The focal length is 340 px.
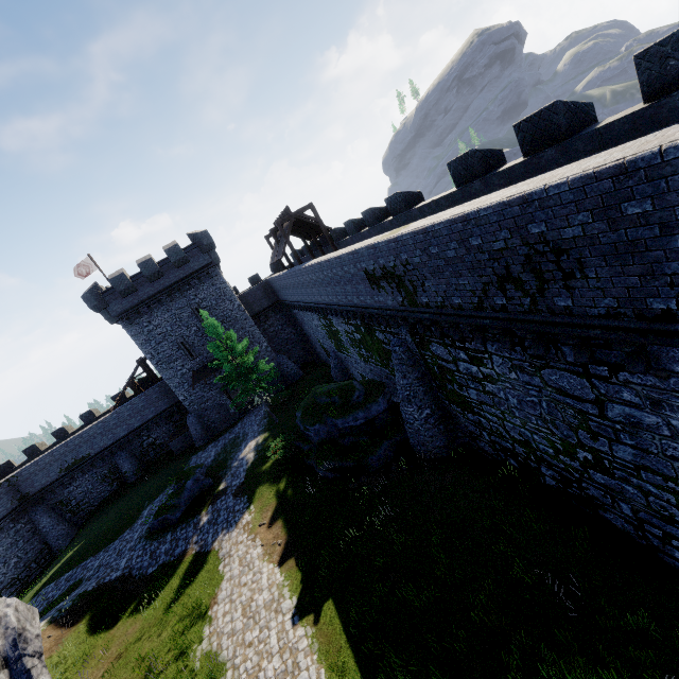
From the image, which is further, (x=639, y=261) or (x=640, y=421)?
(x=640, y=421)

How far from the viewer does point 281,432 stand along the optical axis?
26.3m

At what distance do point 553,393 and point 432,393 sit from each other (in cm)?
688

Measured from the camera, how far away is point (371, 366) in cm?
2227

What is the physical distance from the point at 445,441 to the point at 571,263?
11.7m

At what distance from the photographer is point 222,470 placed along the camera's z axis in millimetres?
25812

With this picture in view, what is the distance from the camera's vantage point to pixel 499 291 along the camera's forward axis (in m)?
7.57

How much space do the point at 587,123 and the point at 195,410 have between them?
34.3 metres

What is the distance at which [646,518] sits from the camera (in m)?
8.50

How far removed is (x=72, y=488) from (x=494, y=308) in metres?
42.5

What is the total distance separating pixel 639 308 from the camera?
521 cm

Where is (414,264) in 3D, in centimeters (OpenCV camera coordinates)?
(218, -218, 990)

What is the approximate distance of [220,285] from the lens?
107 ft

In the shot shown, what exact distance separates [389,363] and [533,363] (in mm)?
10207

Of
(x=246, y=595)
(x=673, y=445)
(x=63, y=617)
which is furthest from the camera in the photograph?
(x=63, y=617)

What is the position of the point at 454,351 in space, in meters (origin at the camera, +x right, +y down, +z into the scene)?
(4.03, 0.43, 11.88)

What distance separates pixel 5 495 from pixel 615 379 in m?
45.5

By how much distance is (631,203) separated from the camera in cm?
452

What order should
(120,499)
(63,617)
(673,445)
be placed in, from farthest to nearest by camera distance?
(120,499) > (63,617) > (673,445)

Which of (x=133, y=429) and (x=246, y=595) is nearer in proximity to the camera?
(x=246, y=595)

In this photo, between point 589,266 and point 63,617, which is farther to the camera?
point 63,617

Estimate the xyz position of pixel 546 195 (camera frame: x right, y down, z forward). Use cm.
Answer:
(331, -230, 543)

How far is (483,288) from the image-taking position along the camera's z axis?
7957 mm
